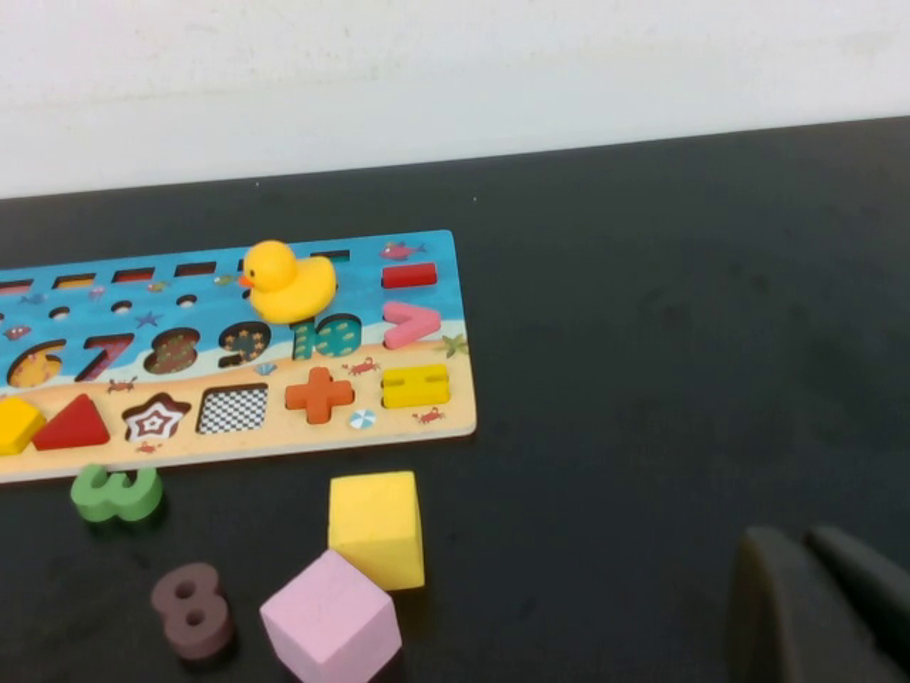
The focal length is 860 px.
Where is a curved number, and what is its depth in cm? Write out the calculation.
Position in the image: (191, 605)
Opposite edges: (177, 569), (212, 655)
Span in pixels = √((212 - 177)² + (655 - 569)²) = 93 px
Real span ≈ 4.0 cm
Distance = focal length × real span / span in pixels = 860 × 4.0 / 93 = 37.0 cm
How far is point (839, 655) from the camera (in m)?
0.082
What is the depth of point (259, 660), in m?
0.341
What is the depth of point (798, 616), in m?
0.089
